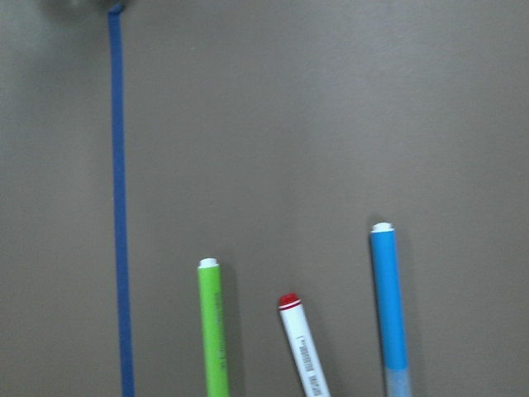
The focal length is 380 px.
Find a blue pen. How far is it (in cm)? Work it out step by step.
Pixel: (388, 314)
Endpoints: (377, 311), (402, 309)
Span in the image = √((402 − 377)² + (311 − 309)²) = 25 px
Actual span ≈ 1.7 cm
Distance = focal length × actual span ÷ span in the image = 380 × 1.7 ÷ 25 = 25.8 cm
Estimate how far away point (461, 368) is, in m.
0.26
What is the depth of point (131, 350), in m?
0.29
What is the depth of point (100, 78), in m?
0.32
